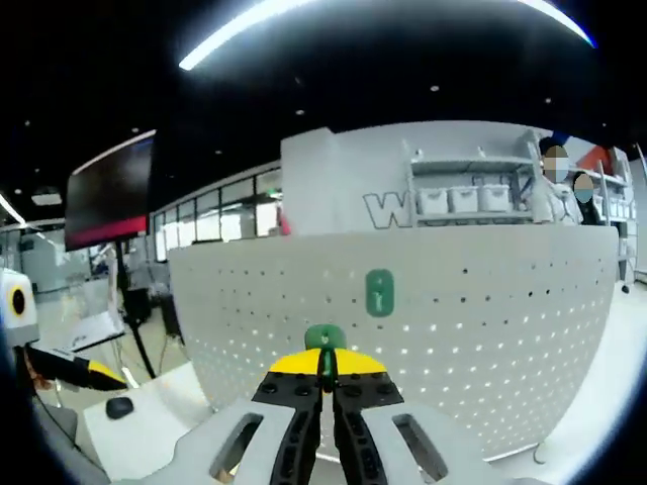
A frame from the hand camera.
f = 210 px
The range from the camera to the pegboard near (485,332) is 15cm.
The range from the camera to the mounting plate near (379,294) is 19cm.
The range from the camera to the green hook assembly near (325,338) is 12cm.
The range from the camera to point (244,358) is 26cm.
